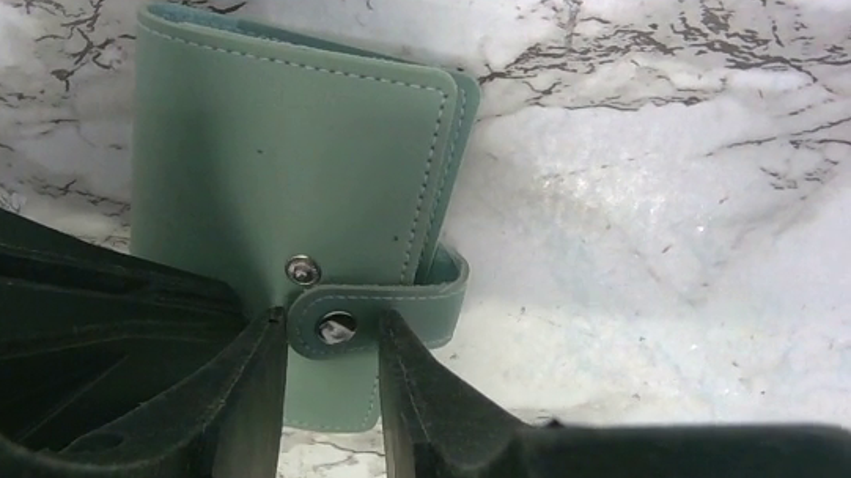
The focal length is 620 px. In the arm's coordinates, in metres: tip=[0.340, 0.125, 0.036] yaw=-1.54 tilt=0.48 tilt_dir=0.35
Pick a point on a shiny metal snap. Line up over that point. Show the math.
Shiny metal snap: at (338, 326)
Where the gripper would land: (331, 325)
Error right in the image ≈ 0.001 m
Error up in the image ≈ 0.000 m
Image right, in the arm's axes = (cos(yaw), sin(yaw)) = (cos(-1.54), sin(-1.54)) = (0.031, -1.000)
Image up, in the arm's axes = (-sin(yaw), cos(yaw)) = (1.000, 0.031)
Move = error right * image right + error up * image up = 0.001 * (0.031, -1.000) + 0.000 * (1.000, 0.031) = (0.000, -0.001) m
New position = tip + move = (0.340, 0.125) + (0.000, -0.001) = (0.340, 0.124) m
Distance to move = sqrt(0.000^2 + (-0.001)^2) = 0.001 m
Lined up before the move (within 0.02 m)? 0.001 < 0.02, so yes
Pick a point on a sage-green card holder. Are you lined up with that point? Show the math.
Sage-green card holder: at (296, 158)
Where the gripper would land: (331, 325)
Error right in the image ≈ -0.007 m
Error up in the image ≈ 0.042 m
Image right, in the arm's axes = (cos(yaw), sin(yaw)) = (cos(-1.54), sin(-1.54)) = (0.031, -1.000)
Image up, in the arm's axes = (-sin(yaw), cos(yaw)) = (1.000, 0.031)
Move = error right * image right + error up * image up = -0.007 * (0.031, -1.000) + 0.042 * (1.000, 0.031) = (0.042, 0.008) m
New position = tip + move = (0.340, 0.125) + (0.042, 0.008) = (0.382, 0.133) m
Distance to move = sqrt(0.042^2 + 0.008^2) = 0.043 m
Lined up (within 0.02 m)? 0.043 >= 0.02, so no
